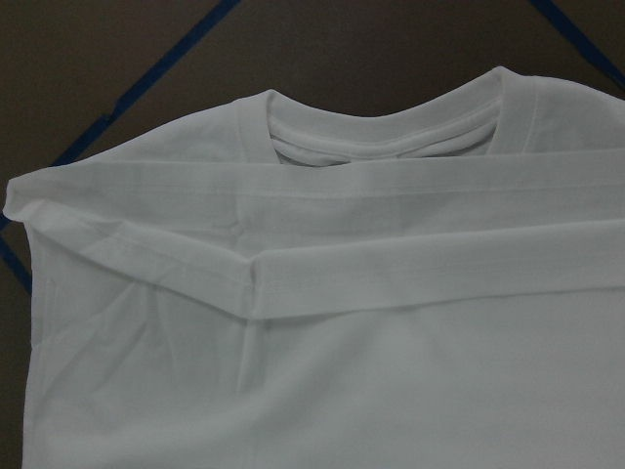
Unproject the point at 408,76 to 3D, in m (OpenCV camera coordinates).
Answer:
(0.062, -0.102, 0.296)

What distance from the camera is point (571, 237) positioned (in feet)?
0.897

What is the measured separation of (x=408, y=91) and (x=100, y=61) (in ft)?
0.713

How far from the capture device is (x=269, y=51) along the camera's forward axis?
30.8 centimetres

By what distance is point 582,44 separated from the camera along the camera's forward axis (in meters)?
0.281

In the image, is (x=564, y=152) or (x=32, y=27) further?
(x=32, y=27)

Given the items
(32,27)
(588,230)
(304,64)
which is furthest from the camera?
(32,27)

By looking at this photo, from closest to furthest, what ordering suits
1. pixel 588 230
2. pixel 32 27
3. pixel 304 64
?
1. pixel 588 230
2. pixel 304 64
3. pixel 32 27

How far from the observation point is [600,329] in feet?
0.901

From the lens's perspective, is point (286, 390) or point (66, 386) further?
point (66, 386)

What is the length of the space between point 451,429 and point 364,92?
22.3 cm

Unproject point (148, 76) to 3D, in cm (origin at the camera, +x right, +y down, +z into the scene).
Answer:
(-11.5, -10.9, 31.5)

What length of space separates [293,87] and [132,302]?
0.186 metres

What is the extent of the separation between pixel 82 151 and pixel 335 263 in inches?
7.73

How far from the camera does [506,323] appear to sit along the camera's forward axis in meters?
0.283

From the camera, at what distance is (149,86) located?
1.032ft

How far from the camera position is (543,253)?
276 millimetres

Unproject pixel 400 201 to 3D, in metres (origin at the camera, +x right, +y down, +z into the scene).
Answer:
(0.055, -0.020, 0.285)

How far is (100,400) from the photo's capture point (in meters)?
0.318

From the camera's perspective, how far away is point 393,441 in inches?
11.23

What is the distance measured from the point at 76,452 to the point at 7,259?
5.83 inches

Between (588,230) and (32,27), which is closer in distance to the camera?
(588,230)

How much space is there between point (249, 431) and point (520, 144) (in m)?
0.252
